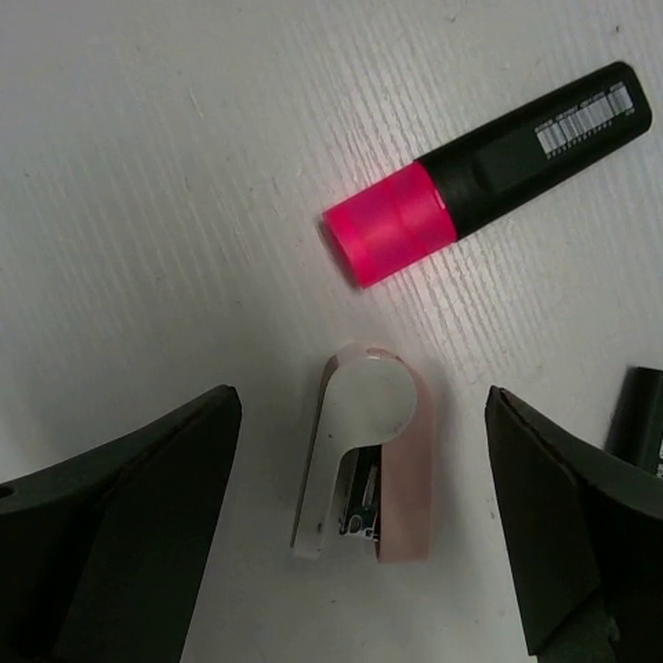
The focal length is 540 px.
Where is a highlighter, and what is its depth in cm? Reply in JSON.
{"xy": [502, 165], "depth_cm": 15.9}
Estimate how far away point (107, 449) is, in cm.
9.8
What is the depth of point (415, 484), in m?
0.157
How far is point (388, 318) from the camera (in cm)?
17.5
